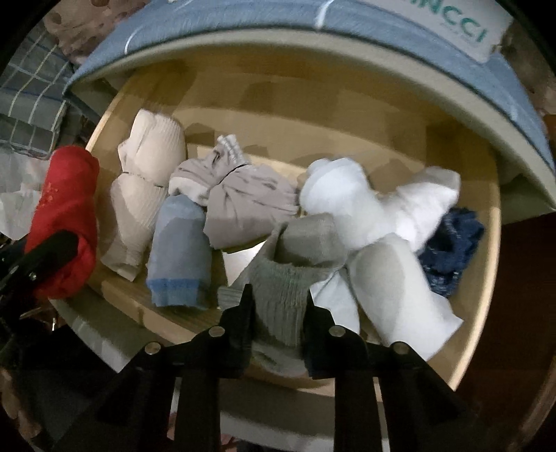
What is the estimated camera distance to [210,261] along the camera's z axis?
17.1 centimetres

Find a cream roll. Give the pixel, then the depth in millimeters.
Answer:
(146, 195), 157 millimeters

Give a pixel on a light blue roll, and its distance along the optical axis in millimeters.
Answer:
(179, 250), 144 millimeters

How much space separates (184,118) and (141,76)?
0.09 meters

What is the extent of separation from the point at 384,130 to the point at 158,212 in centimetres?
24.8

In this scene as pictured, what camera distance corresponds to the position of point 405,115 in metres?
0.20

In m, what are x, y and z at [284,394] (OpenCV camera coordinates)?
(0.005, 0.093, 0.102)

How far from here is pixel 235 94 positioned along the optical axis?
22.0 centimetres

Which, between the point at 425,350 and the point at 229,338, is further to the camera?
the point at 425,350

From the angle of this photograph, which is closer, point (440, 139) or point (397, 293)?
point (397, 293)

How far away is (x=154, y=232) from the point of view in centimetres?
15.5

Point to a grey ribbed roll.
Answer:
(288, 275)

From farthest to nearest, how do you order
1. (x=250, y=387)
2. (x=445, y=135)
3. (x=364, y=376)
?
(x=445, y=135), (x=250, y=387), (x=364, y=376)

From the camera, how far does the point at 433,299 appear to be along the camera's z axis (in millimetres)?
116

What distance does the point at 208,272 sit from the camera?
16.2 cm

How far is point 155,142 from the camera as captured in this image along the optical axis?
0.16 metres

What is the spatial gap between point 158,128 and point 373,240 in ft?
0.66

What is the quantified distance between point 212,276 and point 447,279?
207 mm

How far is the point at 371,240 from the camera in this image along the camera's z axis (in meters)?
0.12

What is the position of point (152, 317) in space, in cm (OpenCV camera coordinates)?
(-8.5, 5.6, 12.3)
